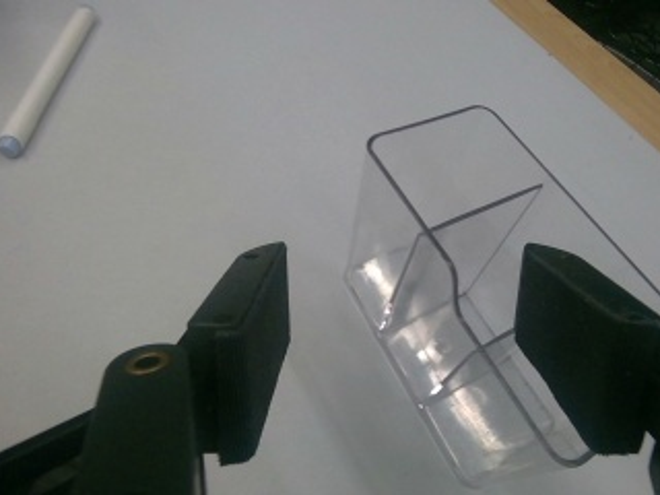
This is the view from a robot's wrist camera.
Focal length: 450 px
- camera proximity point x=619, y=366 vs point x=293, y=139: point x=619, y=366
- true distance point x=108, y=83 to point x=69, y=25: 59 mm
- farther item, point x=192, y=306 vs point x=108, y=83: point x=108, y=83
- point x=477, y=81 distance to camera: 362 mm
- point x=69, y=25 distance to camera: 333 mm
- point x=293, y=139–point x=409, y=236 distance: 171 mm
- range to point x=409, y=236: 160 mm
